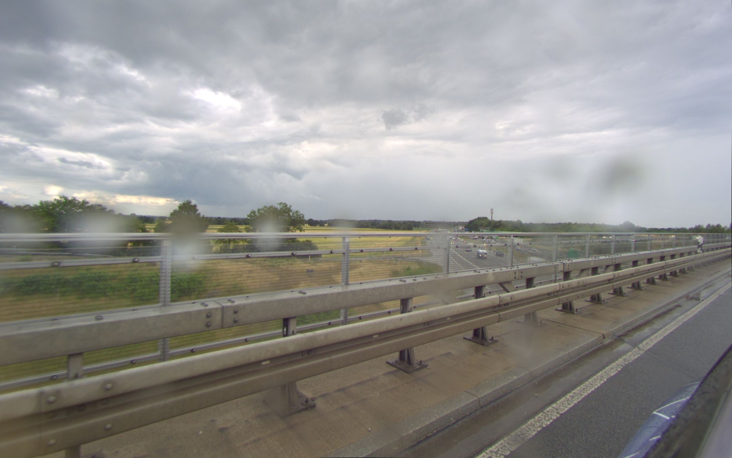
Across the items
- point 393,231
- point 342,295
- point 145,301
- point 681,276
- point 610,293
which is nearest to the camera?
point 393,231

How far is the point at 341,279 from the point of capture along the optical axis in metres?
62.9

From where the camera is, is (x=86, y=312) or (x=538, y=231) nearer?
(x=538, y=231)

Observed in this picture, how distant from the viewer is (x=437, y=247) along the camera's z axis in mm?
5564

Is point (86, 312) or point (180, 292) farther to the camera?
point (180, 292)

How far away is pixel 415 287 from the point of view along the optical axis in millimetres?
52552

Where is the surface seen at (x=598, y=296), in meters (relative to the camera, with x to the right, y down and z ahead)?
(4.55, 1.33, 7.25)

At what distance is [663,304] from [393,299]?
1481 inches

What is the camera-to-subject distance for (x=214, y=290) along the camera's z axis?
5812 cm

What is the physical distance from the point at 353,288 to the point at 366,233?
166ft

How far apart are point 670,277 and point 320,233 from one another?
36.1 ft

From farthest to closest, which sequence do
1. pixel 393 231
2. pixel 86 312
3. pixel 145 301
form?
pixel 145 301 → pixel 86 312 → pixel 393 231

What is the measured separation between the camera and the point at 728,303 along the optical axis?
24.7 feet

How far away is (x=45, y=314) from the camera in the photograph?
49265 millimetres

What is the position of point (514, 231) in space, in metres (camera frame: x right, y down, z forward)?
(2.87, 0.12, 7.07)

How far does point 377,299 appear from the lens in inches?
1769

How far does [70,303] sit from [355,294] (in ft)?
139

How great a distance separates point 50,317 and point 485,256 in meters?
56.4

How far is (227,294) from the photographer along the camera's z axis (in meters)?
55.4

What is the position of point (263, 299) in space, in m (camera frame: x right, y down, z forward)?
(-13.27, 9.72, 51.44)

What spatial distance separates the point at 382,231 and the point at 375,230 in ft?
0.48

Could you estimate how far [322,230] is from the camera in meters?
4.29

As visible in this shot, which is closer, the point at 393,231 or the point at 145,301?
the point at 393,231
